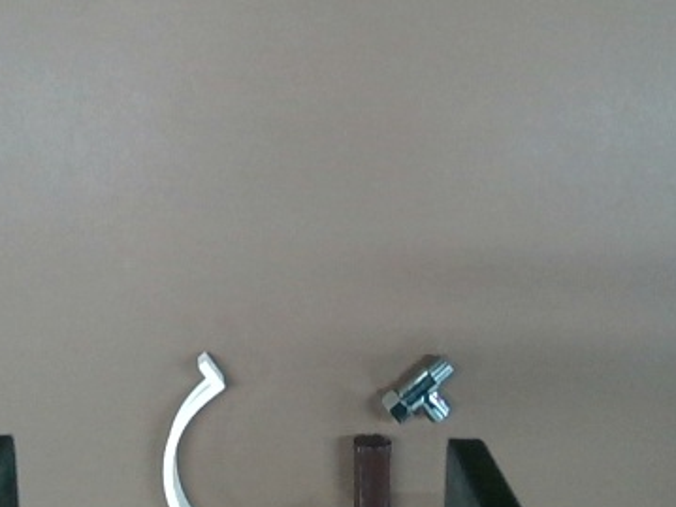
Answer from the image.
### Depth to the spot at (x=319, y=123), please. No need to be exact.
About 56 centimetres

### Quick one: depth of the spot at (x=83, y=97)? No need to be exact.
About 54 centimetres

### What's the distance from my viewpoint to the spot at (x=172, y=332)? No need to be exact.
About 56 centimetres

### does the spot at (x=492, y=34) exceed 80 centimetres in distance from the camera
Yes or no?
No

### Estimate how far from the lens the spot at (x=162, y=147) is. No need to be exact.
About 55 centimetres

